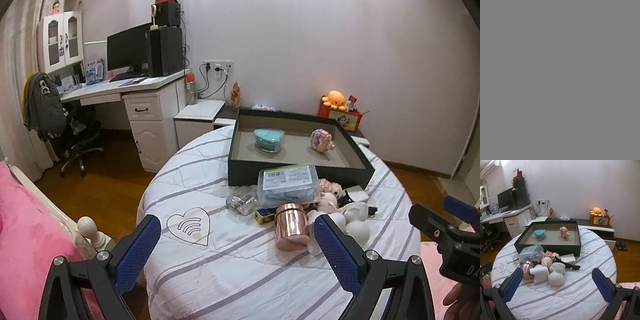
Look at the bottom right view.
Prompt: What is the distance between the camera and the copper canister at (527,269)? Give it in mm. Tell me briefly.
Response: In this image, the depth of the copper canister at (527,269) is roughly 230 mm.

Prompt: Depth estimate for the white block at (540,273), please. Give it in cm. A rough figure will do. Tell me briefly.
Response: The depth of the white block at (540,273) is 22 cm.

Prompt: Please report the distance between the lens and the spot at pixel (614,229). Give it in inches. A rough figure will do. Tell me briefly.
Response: Relative to the camera, the spot at pixel (614,229) sits at a depth of 56 in.

